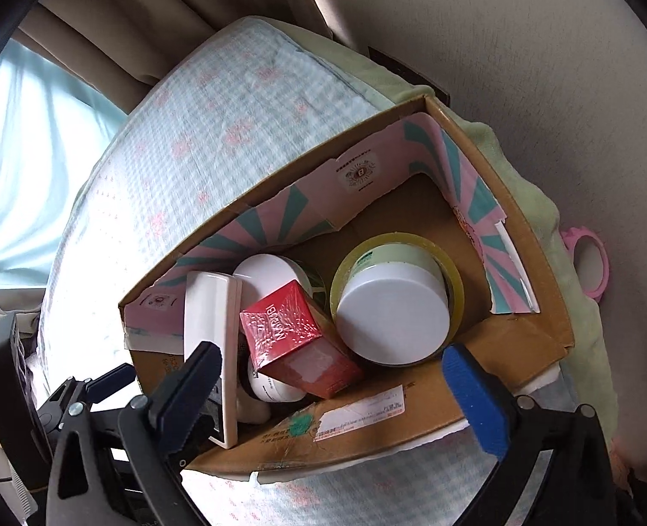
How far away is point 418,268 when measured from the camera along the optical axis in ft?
0.472

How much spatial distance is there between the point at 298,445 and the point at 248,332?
88mm

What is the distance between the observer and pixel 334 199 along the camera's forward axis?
186 mm

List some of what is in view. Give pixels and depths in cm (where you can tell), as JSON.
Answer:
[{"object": "pink tape roll", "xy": [589, 263]}, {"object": "box", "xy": [522, 351], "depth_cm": 10.9}, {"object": "yellow tape roll", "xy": [456, 302], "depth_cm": 15.9}]

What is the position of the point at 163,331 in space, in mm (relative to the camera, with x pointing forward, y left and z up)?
(233, 169, -70)

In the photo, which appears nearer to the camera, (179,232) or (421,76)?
(179,232)

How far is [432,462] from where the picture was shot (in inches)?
6.98

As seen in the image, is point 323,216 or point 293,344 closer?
point 293,344

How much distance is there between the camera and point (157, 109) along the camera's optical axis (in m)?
0.384

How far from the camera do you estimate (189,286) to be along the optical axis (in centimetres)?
20.2

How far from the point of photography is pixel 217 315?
0.612ft

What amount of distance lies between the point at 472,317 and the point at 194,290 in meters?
0.224

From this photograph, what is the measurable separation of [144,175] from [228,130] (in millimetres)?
195

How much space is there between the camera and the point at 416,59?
1.247 ft

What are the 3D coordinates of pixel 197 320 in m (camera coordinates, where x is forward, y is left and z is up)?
(0.193, 0.102, -0.046)

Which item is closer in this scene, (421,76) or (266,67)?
(266,67)

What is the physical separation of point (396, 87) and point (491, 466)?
1.390 feet

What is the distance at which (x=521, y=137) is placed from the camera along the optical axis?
0.291 meters
